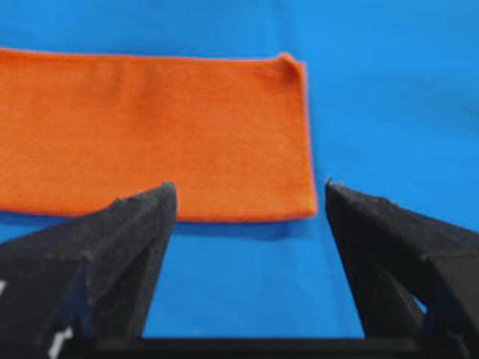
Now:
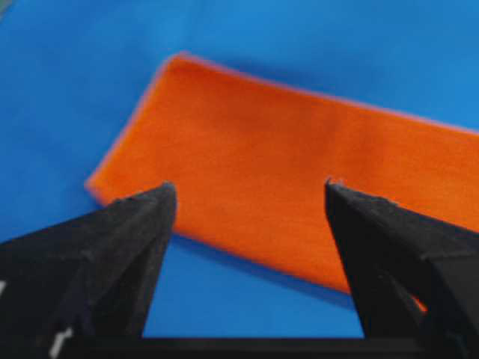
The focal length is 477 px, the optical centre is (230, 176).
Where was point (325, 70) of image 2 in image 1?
[123, 29]
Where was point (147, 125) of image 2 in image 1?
out of view
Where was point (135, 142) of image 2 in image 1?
out of view
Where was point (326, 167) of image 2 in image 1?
[132, 112]
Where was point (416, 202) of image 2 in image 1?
[214, 125]
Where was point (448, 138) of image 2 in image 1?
[237, 66]
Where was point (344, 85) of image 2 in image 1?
[142, 39]
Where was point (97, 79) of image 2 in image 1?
out of view
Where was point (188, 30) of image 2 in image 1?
out of view
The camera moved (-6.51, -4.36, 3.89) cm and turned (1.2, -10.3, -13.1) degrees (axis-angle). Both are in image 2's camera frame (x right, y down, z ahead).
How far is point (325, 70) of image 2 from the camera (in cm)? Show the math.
Same point in image 1: (123, 29)
Lens distortion: small
Corrected for the turn = (123, 29) rotated by (-1.2, 10.3, 13.1) degrees = (244, 32)
Parallax in x = 244 − 325 = -81 px
Pixels from centre = 244 − 230 = 14 px
Depth = (focal length × move right − pixels from centre × move ahead) / parallax = (477 × (-6.51) − 14 × 3.89) / (-81) = (-3105.27 − 54.46) / (-81) = -3159.73 / (-81) = 39.0 cm
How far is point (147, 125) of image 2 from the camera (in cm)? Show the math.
Same point in image 1: out of view, so can't triangulate
Depth ≈ 35.8 cm
